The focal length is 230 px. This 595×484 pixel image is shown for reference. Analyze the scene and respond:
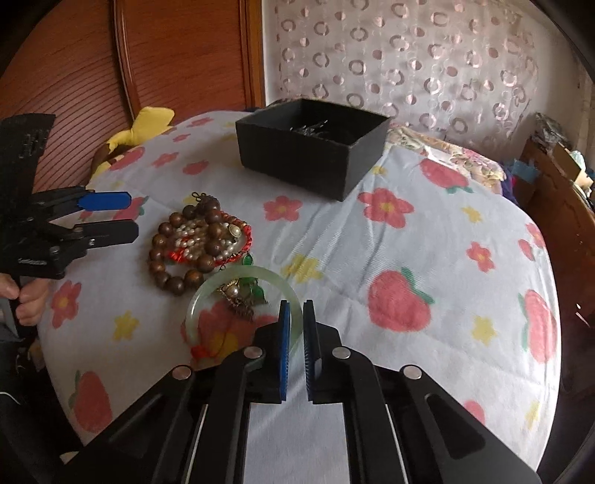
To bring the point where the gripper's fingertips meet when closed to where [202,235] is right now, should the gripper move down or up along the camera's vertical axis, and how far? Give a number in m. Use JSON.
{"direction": "up", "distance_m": 0.048}

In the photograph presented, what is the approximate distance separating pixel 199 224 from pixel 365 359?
0.16 m

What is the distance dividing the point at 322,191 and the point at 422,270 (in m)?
0.11

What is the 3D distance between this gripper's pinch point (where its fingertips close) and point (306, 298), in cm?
1.9

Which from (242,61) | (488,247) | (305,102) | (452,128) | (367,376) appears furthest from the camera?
(452,128)

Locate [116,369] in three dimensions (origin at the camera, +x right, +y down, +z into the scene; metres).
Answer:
(-0.124, 0.081, 0.105)

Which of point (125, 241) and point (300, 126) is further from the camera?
point (300, 126)

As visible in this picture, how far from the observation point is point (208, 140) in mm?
306

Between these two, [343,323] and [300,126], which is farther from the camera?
[300,126]

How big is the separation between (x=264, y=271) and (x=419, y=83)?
2.01 metres

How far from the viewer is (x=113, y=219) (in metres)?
0.20

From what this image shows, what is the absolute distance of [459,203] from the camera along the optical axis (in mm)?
214

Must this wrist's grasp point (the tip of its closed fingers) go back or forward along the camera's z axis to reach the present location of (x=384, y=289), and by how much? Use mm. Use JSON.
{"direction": "forward", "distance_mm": 20}

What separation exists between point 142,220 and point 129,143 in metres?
0.56

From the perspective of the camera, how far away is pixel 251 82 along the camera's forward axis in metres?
1.05

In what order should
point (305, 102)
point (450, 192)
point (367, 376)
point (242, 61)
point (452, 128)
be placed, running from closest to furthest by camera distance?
point (367, 376)
point (450, 192)
point (305, 102)
point (242, 61)
point (452, 128)

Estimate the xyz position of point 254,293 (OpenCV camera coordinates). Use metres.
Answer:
(-0.028, 0.027, 0.145)

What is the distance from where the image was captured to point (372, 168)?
0.25 metres

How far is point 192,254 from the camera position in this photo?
0.520 ft

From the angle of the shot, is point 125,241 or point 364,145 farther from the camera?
point 364,145

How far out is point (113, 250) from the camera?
0.17m

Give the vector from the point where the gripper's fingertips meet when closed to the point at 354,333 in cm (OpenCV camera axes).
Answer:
(3.4, 1.3, 0.1)

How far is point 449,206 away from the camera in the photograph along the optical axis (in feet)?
0.69

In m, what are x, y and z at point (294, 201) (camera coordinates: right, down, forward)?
(-0.002, -0.046, 0.206)

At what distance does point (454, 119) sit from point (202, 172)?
79.43 inches

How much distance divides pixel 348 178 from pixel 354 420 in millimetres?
175

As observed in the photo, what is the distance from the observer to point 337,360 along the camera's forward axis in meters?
0.07
